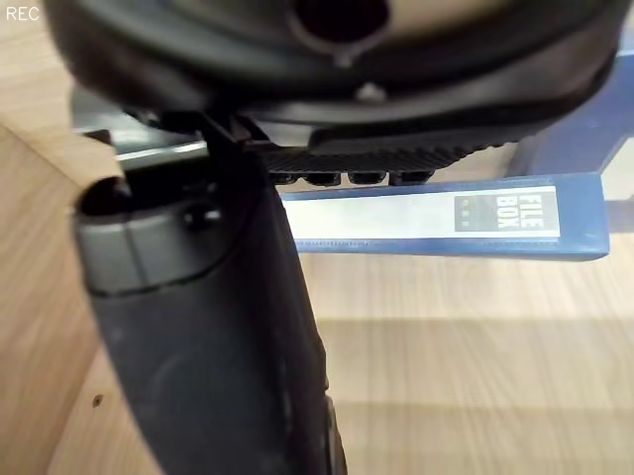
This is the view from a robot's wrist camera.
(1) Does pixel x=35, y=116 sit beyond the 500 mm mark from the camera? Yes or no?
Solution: no
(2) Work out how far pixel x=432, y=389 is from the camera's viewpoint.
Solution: Roughly 263 mm.
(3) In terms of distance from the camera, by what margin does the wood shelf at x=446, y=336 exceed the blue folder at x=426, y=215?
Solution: 150 mm more distance.
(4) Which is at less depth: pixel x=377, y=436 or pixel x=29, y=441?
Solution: Pixel x=377, y=436, I think.
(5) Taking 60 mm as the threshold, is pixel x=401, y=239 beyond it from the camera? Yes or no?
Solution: yes
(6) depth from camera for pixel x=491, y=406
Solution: Around 248 mm.
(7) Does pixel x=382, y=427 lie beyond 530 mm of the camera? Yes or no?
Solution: no
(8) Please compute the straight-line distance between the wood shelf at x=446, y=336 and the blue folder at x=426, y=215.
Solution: Looks like 193 mm.
